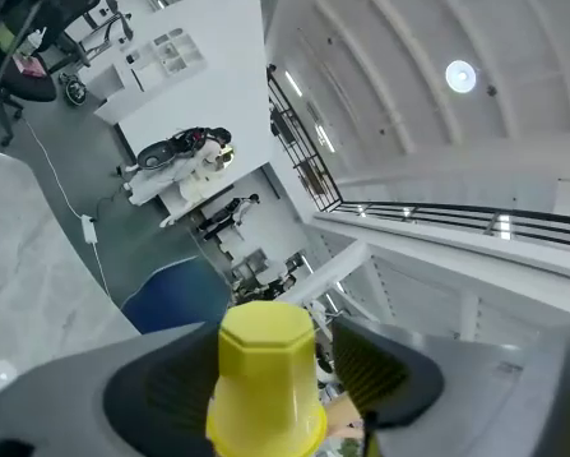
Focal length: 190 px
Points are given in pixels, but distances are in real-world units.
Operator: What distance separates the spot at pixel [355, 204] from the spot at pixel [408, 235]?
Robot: 2.66m.
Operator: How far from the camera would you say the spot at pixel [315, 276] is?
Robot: 2.65m.
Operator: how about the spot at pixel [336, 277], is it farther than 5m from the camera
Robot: No.
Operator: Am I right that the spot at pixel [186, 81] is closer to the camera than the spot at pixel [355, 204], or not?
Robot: Yes.
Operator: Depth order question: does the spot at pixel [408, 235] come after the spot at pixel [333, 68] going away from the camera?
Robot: No.
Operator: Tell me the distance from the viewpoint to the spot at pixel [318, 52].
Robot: 5.00m.
